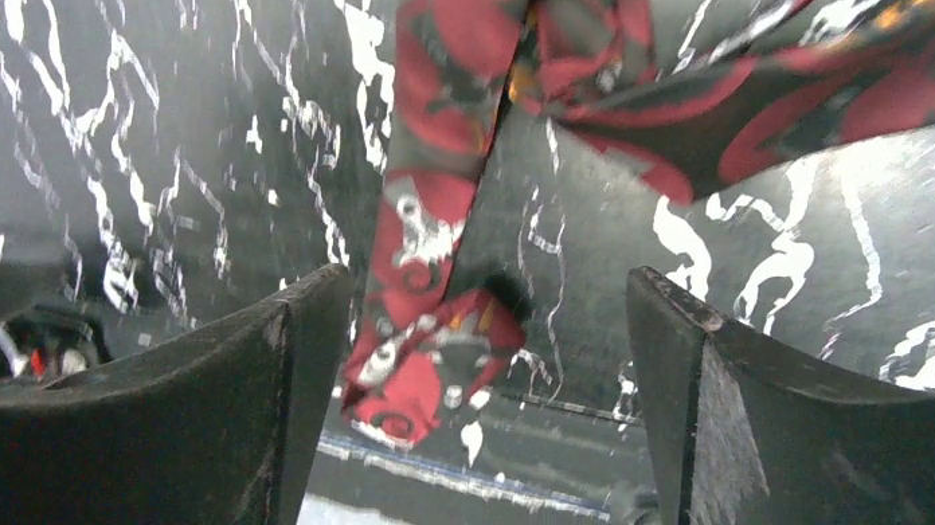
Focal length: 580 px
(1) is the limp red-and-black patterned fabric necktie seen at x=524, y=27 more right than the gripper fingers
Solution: yes
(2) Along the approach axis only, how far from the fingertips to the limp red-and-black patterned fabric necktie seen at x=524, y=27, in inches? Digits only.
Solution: 4.6
